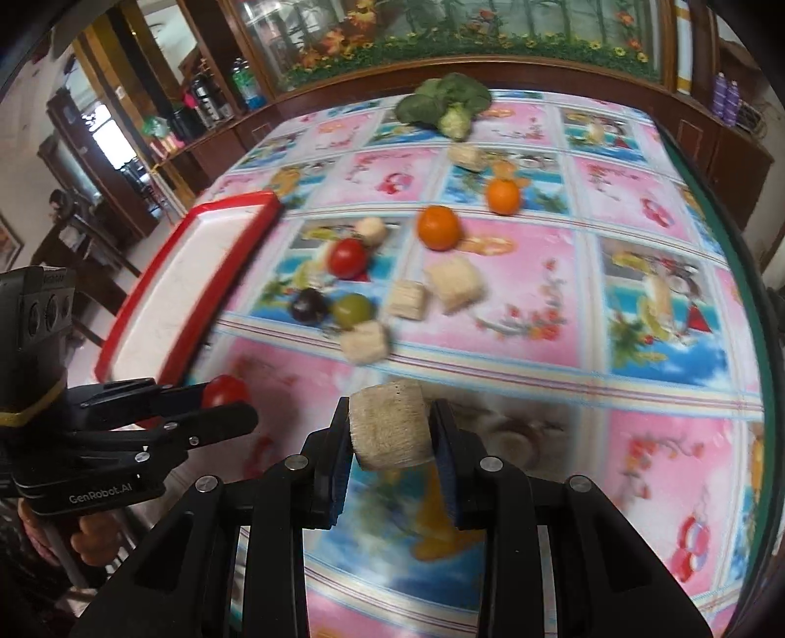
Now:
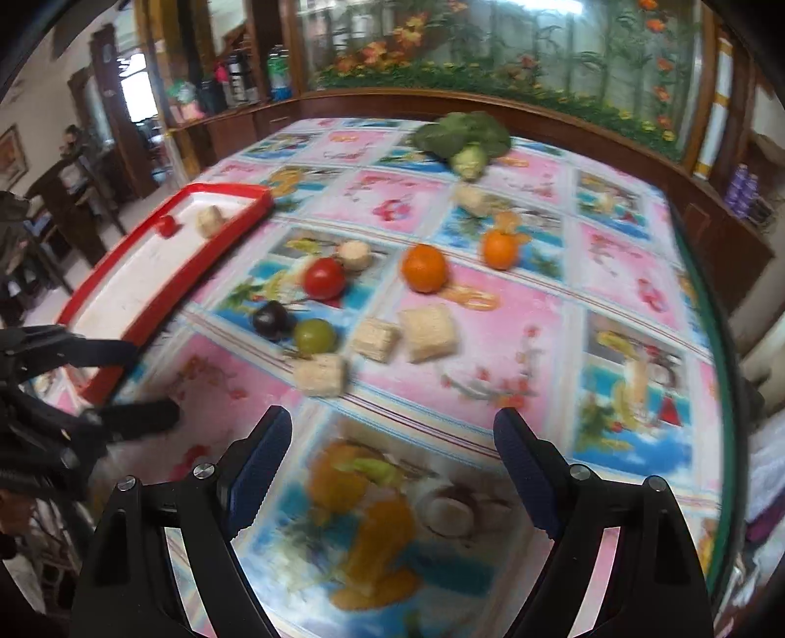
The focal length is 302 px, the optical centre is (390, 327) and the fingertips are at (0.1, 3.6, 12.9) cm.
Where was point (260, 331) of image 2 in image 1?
[300, 319]
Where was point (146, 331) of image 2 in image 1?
[188, 348]
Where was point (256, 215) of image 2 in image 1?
[268, 217]
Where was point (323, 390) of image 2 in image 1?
[370, 356]
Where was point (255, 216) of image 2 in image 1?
[268, 218]
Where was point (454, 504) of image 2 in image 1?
[512, 437]
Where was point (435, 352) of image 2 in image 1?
[465, 300]
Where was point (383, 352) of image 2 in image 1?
[418, 309]
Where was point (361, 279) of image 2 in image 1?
[382, 251]
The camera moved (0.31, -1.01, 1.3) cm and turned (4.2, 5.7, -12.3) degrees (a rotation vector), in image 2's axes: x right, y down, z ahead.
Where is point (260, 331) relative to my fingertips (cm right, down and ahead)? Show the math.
Match in image 1: (300, 319)
Lens distortion: too large to triangulate
Estimated depth ~ 19.2 cm
Right of the camera ~ -8.8 cm
Down from the camera ~ 0.3 cm
Offset = (right, down, depth) - fingertips = (-8.8, 0.3, 19.2) - (0.1, 3.6, 12.9) = (-8.9, -3.3, 6.3) cm
Would closing now pinch that exact spot? no
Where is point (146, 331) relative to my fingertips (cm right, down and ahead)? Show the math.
Match in image 1: (188, 348)
Lens distortion: too large to triangulate
Estimated depth ~ 19.7 cm
Right of the camera ~ -20.9 cm
Down from the camera ~ 0.3 cm
Offset = (right, down, depth) - fingertips = (-20.9, 0.3, 19.7) - (0.1, 3.6, 12.9) = (-21.0, -3.3, 6.8) cm
Would closing now pinch that exact spot? no
